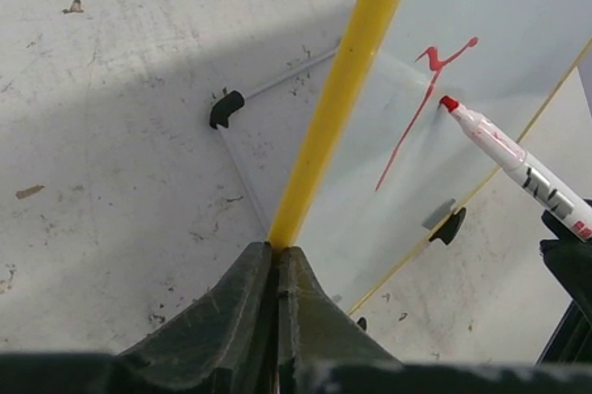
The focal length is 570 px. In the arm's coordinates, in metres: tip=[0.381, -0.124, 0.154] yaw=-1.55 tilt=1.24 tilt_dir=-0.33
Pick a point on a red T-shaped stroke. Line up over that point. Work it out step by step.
Red T-shaped stroke: at (436, 66)
Spot straight below the gripper: (59, 276)
Error right in the image ≈ 0.037 m
Error up in the image ≈ 0.057 m
Image right, in the arm's axes = (cos(yaw), sin(yaw)) = (cos(-1.55), sin(-1.55)) = (0.021, -1.000)
Image up, in the arm's axes = (-sin(yaw), cos(yaw)) = (1.000, 0.021)
Move = error right × image right + error up × image up = 0.037 × (0.021, -1.000) + 0.057 × (1.000, 0.021) = (0.058, -0.036) m
New position = tip + move = (0.381, -0.124) + (0.058, -0.036) = (0.439, -0.160) m
Length of the move = √(0.058² + (-0.036)²) = 0.068 m
Lined up before the move (within 0.02 m)? 0.068 ≥ 0.02, so no
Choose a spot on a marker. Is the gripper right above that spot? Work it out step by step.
Marker: at (521, 165)
Spot straight below the gripper: (59, 276)
Error right in the image ≈ 0.075 m
Error up in the image ≈ 0.032 m
Image right, in the arm's axes = (cos(yaw), sin(yaw)) = (cos(-1.55), sin(-1.55)) = (0.021, -1.000)
Image up, in the arm's axes = (-sin(yaw), cos(yaw)) = (1.000, 0.021)
Move = error right × image right + error up × image up = 0.075 × (0.021, -1.000) + 0.032 × (1.000, 0.021) = (0.034, -0.074) m
New position = tip + move = (0.381, -0.124) + (0.034, -0.074) = (0.415, -0.198) m
Length of the move = √(0.034² + (-0.074)²) = 0.081 m
Lined up (within 0.02 m)? 0.081 ≥ 0.02, so no
